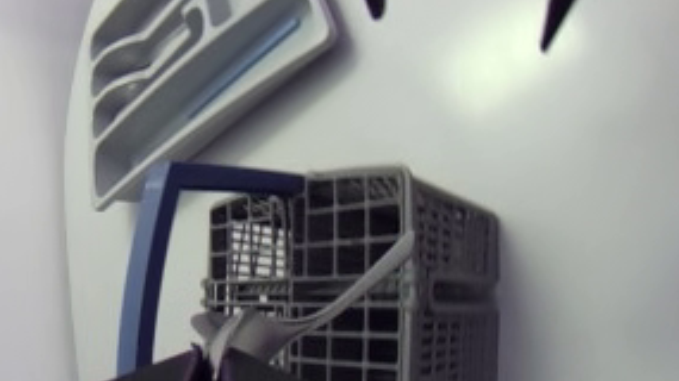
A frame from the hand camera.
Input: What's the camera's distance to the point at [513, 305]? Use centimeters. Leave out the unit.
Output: 32.7
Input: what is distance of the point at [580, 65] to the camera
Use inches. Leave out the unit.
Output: 12.7
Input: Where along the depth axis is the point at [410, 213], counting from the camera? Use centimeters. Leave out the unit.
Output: 24.6
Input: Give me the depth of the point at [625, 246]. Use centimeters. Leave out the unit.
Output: 28.8
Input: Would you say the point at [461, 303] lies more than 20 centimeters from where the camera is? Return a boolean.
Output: true
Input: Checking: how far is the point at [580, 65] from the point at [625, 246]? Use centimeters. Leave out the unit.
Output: 11.7
